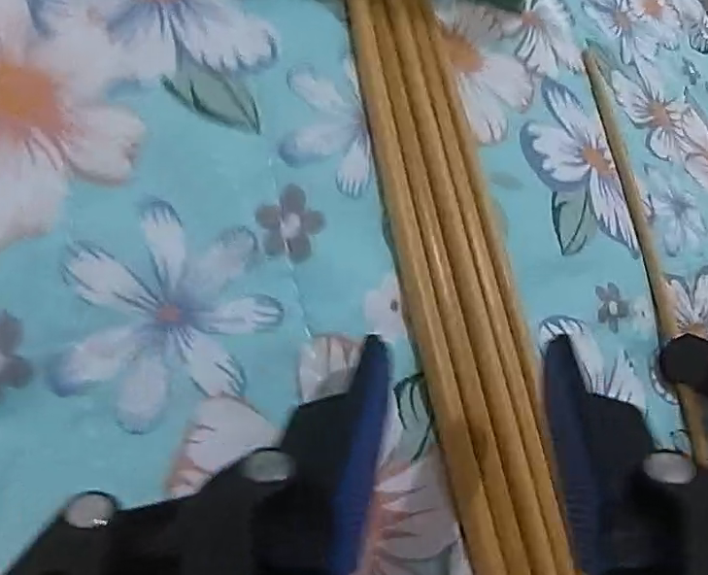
Compare the depth of the spot at pixel (621, 19) and the spot at pixel (286, 384). Which is farther? -> the spot at pixel (621, 19)
Compare the depth of the spot at pixel (426, 395) and the spot at pixel (685, 345). Which is farther? -> the spot at pixel (685, 345)
Estimate how far from the lens the spot at pixel (455, 527) is. (in cm) -> 12.8 cm
distance from camera to the spot at pixel (152, 92)? (in cm) -> 12.9 cm
Please report the distance between the lens and the spot at pixel (467, 356). (in cm) -> 14.3 cm
What is the distance between the spot at pixel (685, 345) and the spot at pixel (621, 19), measured point to point? (in cm) -> 19.0 cm
Judging from the image, how far is the spot at pixel (426, 395) from the spot at pixel (467, 356)? (in cm) -> 1.5 cm
